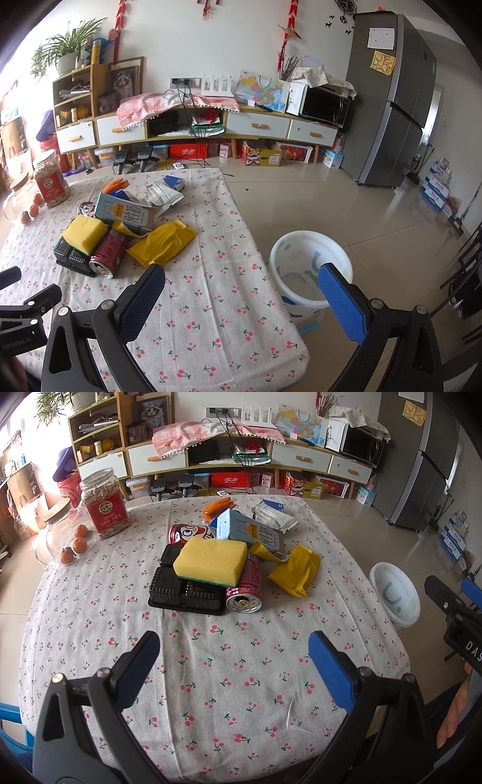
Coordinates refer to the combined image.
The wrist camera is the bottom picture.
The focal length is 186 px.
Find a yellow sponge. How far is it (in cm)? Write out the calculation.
Position in the image: (210, 562)
Endpoints: (180, 553), (244, 566)
Span in the image = sqrt((244 - 180)**2 + (566 - 553)**2) = 65 px
True span ~ 8.7 cm
Depth = focal length * true span / span in the image = 186 * 8.7 / 65 = 24.9 cm
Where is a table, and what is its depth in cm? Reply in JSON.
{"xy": [210, 678], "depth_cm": 20.8}
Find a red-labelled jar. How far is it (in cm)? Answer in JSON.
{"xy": [105, 508], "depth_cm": 30.8}
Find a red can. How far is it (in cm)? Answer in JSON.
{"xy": [246, 588], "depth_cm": 23.6}
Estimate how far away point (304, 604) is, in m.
0.28
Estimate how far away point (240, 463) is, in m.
1.00
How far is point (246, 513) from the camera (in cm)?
43.0
